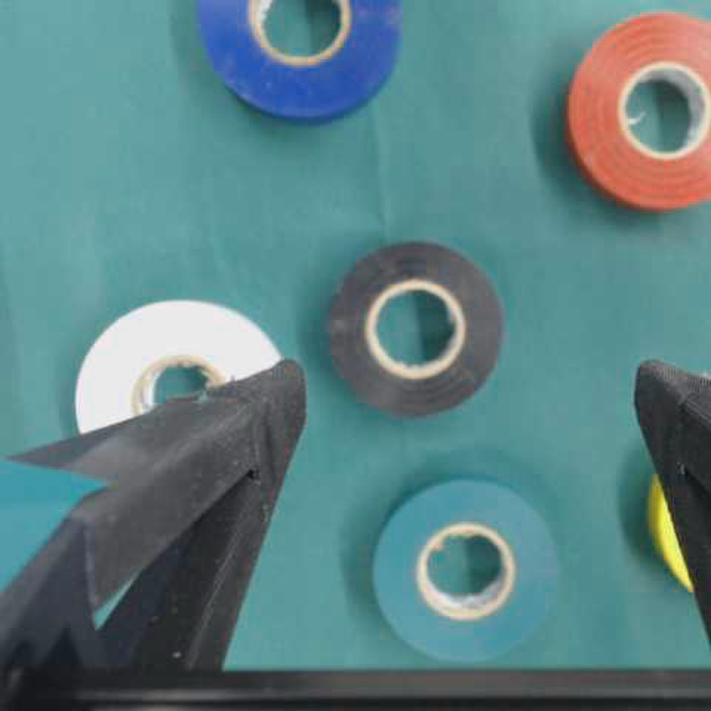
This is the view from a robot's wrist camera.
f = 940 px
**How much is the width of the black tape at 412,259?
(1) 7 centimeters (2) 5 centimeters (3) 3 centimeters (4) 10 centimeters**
1

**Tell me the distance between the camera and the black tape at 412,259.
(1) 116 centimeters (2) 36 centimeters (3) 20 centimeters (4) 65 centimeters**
2

